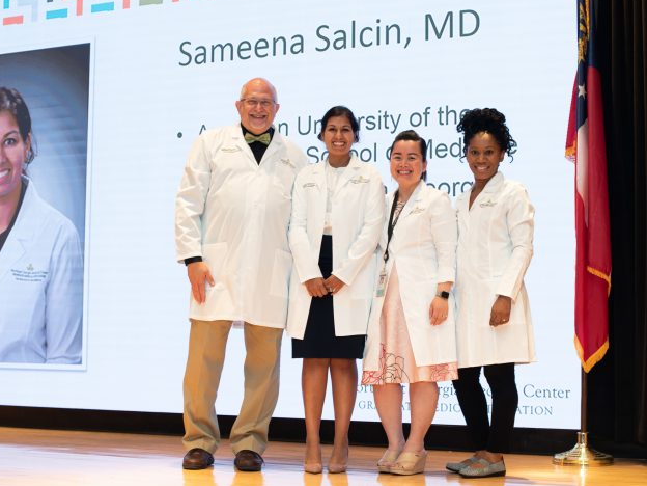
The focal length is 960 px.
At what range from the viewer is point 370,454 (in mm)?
4446

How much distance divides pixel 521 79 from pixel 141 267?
2294 mm

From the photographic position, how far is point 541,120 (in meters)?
4.54

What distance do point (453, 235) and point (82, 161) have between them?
272 cm

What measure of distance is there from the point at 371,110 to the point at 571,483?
2.18 metres

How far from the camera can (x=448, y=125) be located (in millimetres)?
4720

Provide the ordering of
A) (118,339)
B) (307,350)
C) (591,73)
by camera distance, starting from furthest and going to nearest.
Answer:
(118,339), (591,73), (307,350)

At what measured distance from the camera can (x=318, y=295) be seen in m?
3.62

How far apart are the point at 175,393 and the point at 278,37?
1.99 meters

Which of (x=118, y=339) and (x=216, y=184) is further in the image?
(x=118, y=339)

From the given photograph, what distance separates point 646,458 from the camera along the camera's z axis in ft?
14.3

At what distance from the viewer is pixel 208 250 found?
3.80 metres

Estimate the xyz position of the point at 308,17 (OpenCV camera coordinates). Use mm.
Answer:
(-80, -1202, 5116)

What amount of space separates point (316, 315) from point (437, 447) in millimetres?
1378

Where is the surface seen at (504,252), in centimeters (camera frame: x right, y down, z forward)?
(68, 4, 361)

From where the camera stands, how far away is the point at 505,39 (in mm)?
4646

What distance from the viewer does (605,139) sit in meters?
4.39

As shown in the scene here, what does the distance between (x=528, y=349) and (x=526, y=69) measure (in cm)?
163

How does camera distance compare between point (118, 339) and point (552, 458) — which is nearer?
point (552, 458)

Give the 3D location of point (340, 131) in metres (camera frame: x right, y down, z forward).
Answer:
(0.07, -0.43, 3.68)

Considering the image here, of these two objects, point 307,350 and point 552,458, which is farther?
point 552,458

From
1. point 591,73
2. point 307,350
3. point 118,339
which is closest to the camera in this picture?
point 307,350

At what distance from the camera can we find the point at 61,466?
3.83 meters
